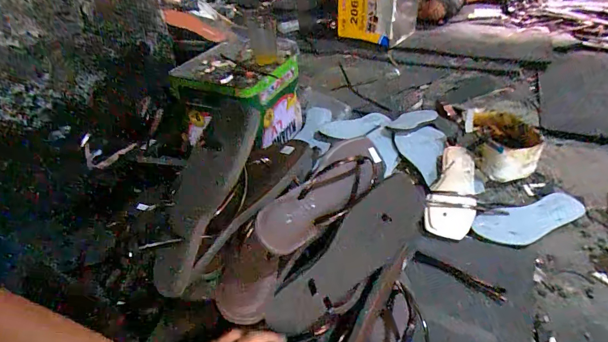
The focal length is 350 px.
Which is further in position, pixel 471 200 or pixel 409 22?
pixel 409 22

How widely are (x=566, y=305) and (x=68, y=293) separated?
70.9cm

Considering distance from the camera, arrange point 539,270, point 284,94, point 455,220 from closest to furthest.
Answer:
point 539,270
point 455,220
point 284,94

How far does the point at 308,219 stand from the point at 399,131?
574mm

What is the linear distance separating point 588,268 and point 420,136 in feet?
1.476

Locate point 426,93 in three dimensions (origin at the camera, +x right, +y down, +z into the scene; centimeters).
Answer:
(42.9, -27.3, 123.3)

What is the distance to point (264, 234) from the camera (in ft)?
1.382

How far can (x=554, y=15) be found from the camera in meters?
1.491

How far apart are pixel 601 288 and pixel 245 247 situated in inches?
23.48

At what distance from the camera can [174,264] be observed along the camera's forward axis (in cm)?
40.8

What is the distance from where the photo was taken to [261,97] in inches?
31.15

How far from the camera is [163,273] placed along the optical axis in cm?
40.9

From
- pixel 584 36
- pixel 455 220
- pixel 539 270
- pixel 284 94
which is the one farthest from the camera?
pixel 584 36

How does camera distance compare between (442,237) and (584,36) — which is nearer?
(442,237)

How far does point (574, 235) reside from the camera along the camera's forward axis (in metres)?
0.673

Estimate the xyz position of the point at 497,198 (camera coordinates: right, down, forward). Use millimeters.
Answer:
(425, 59, 773)

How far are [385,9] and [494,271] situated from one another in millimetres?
1038

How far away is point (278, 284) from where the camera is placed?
44.5cm

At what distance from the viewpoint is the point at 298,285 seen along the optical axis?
1.481 feet

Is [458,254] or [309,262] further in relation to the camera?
[458,254]

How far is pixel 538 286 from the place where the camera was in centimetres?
59.3

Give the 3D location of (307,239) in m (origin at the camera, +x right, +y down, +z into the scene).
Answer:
(0.005, 0.084, 0.433)

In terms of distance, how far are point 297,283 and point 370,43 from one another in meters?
1.218
